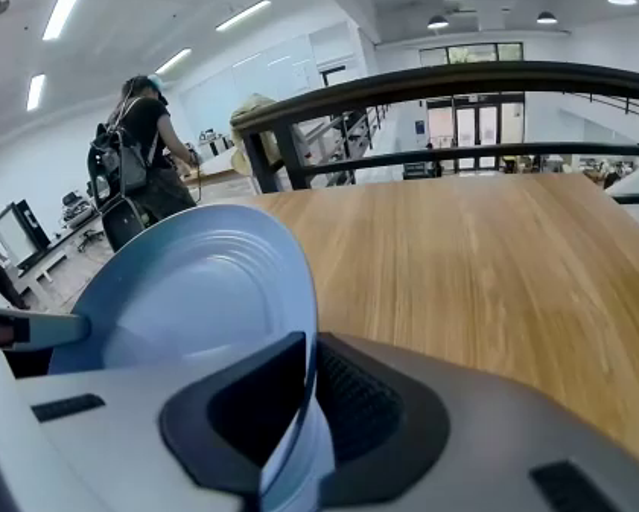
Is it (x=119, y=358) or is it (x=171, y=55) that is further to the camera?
(x=171, y=55)

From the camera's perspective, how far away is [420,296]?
0.932 ft

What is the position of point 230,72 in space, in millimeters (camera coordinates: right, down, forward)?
(-2069, -4194, 4069)

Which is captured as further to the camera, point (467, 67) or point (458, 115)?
point (458, 115)

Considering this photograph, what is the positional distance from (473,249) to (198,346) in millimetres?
367

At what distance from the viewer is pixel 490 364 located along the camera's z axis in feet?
0.64

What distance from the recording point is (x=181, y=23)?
295.4 cm

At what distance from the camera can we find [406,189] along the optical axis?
500mm

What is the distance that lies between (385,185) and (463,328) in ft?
1.33

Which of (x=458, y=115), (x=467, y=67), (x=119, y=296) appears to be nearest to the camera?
(x=119, y=296)

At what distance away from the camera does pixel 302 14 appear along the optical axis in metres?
3.01

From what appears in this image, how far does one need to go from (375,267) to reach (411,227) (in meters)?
0.11

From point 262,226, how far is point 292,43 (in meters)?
5.48

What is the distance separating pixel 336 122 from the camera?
1.54m

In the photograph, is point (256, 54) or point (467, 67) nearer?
point (467, 67)

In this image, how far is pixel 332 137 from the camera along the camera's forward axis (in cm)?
170.3

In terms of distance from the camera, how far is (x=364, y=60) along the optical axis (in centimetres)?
353.8

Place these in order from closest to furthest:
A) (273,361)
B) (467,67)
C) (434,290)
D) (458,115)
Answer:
(273,361) → (434,290) → (467,67) → (458,115)

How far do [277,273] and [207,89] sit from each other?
649.0 centimetres

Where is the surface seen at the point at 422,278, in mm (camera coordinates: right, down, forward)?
(141, 33, 305)

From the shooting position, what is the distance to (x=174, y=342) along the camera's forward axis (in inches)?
6.36

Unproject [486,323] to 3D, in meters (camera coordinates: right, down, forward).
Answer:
(0.187, 0.081, 0.228)

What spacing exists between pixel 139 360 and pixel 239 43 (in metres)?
6.00
